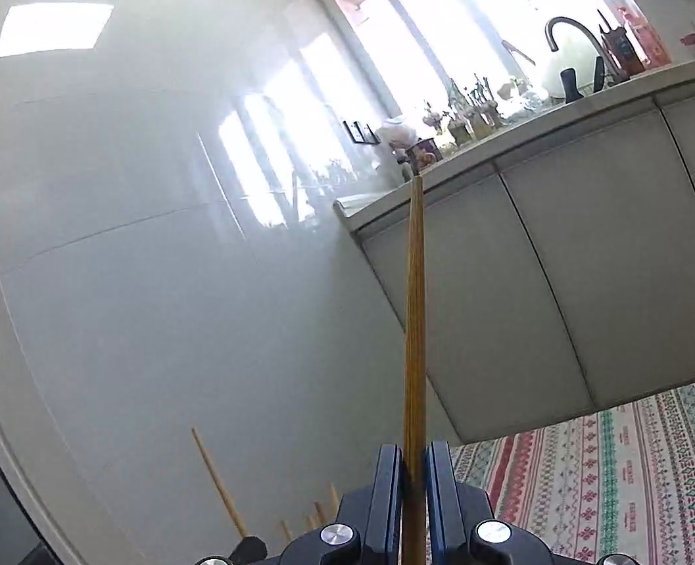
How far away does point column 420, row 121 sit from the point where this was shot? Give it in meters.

1.488 m.

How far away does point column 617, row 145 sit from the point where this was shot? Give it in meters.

0.686 m.

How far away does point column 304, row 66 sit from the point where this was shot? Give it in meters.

1.252 m.

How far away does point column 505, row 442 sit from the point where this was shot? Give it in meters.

0.537 m.

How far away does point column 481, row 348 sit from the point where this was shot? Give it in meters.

0.970 m.

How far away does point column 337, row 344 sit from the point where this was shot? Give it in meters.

0.862 m.

